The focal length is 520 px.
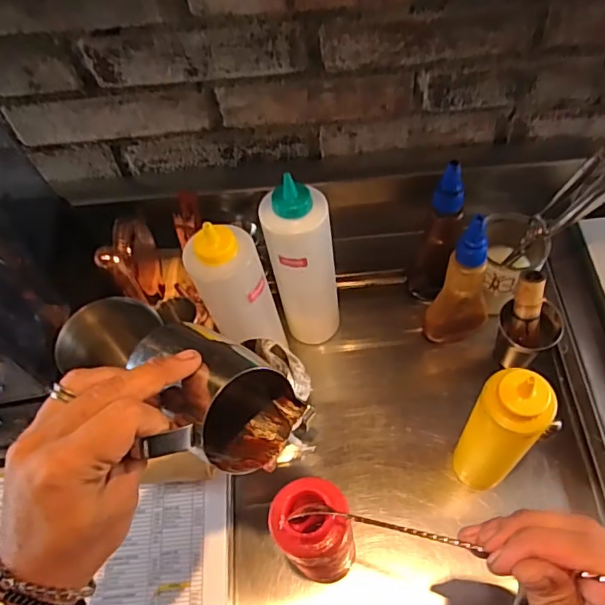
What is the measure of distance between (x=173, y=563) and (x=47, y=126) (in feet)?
1.659

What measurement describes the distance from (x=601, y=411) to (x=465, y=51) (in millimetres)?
428

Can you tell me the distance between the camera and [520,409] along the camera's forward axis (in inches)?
16.10

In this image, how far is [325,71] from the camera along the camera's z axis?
2.049 feet

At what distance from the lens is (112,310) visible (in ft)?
1.587

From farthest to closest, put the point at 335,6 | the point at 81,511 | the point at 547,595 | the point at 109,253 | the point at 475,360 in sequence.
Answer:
1. the point at 475,360
2. the point at 335,6
3. the point at 109,253
4. the point at 81,511
5. the point at 547,595

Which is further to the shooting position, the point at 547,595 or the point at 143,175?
the point at 143,175

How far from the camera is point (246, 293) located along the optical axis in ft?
1.782

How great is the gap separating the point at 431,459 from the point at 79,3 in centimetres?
57.6

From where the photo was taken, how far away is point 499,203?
72.9 cm

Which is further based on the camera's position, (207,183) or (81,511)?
(207,183)

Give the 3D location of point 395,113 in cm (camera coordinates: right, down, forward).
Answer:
(11.6, -21.2, 66.1)

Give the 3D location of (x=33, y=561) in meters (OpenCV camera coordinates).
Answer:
(-0.140, 0.139, 0.274)

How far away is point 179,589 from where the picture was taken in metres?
0.515

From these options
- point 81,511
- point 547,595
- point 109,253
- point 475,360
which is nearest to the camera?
point 547,595

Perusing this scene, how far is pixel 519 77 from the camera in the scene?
62.6cm

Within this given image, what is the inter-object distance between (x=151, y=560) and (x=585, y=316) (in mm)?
592

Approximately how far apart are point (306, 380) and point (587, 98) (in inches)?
18.80

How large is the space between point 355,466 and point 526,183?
435 mm

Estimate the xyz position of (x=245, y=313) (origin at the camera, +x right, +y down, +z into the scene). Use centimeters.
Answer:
(-5.4, 1.8, 55.3)

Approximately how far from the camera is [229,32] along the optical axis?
592 mm

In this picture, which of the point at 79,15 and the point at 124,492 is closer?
the point at 124,492

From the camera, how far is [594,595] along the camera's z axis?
205mm
